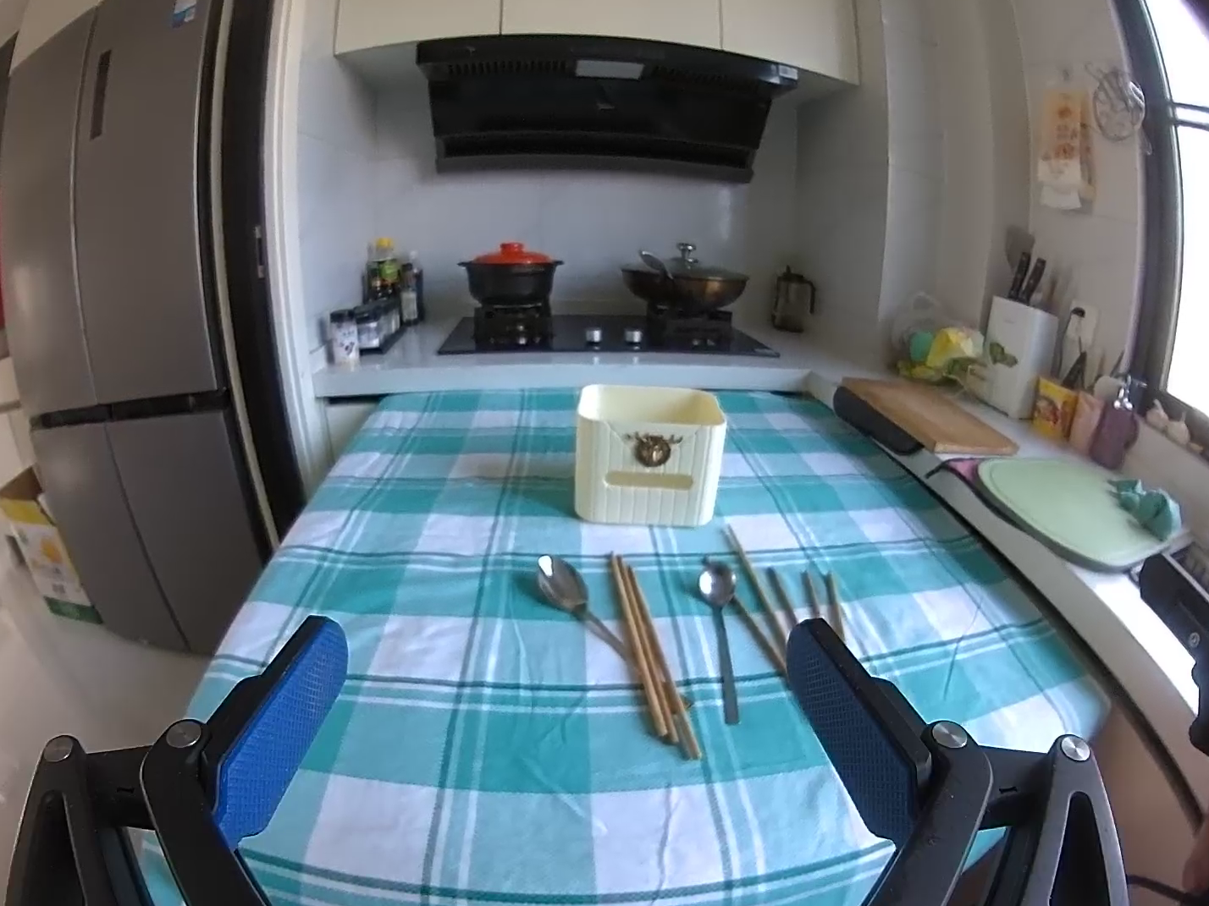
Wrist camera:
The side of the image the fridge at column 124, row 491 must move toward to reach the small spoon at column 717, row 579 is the right.
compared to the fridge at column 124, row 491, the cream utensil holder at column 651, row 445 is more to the right in this shot.
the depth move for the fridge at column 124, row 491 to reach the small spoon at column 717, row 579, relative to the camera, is closer
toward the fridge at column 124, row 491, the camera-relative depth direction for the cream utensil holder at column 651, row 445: farther
